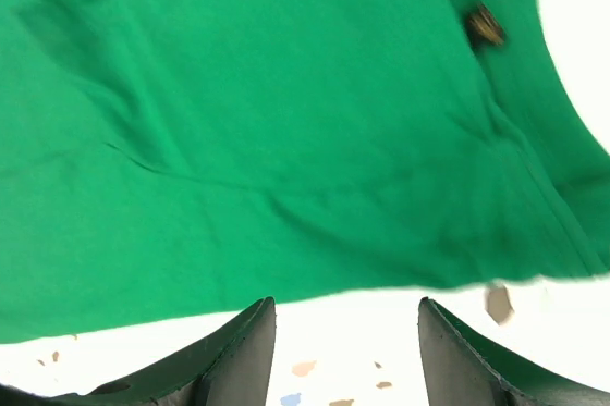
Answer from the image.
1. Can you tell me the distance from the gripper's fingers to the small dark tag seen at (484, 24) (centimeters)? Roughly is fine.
The gap is 12 cm.
